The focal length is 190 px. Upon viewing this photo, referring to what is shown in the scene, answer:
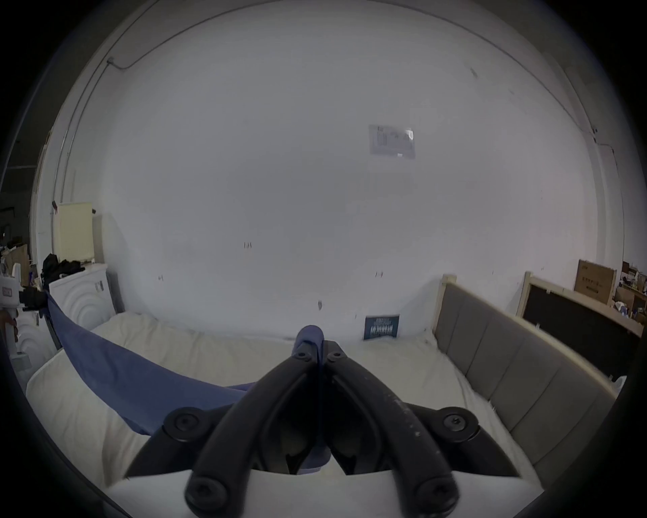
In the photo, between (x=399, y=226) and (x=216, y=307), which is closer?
(x=399, y=226)

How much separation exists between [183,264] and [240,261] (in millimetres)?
367

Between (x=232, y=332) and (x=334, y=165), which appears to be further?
(x=232, y=332)

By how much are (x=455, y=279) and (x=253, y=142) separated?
1.227 m

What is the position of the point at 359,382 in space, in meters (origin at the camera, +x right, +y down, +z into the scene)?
(0.014, 0.049, 0.065)

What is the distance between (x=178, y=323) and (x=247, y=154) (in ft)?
3.347

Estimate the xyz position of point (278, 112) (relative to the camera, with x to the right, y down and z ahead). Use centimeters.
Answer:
(-21.7, -70.8, 73.1)

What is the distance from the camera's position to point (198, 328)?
904 millimetres

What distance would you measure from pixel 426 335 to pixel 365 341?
30.6 cm

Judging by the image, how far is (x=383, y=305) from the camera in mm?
880

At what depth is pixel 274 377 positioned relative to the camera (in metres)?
0.070

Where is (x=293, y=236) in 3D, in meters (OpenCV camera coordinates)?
(-0.133, -0.103, 0.833)

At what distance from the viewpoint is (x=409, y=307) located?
0.881 metres

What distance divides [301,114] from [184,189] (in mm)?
707

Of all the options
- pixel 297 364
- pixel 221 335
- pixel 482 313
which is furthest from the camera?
pixel 221 335

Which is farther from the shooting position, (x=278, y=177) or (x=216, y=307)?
(x=216, y=307)

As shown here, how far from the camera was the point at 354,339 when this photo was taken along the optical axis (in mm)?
907

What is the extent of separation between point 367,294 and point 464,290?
1.434 feet

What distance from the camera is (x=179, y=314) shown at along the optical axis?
0.912m

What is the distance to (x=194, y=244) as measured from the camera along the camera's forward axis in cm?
84.5

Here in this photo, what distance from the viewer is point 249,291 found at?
2.875 feet

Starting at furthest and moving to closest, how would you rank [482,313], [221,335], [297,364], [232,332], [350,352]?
[232,332], [221,335], [350,352], [482,313], [297,364]

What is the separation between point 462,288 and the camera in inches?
24.97
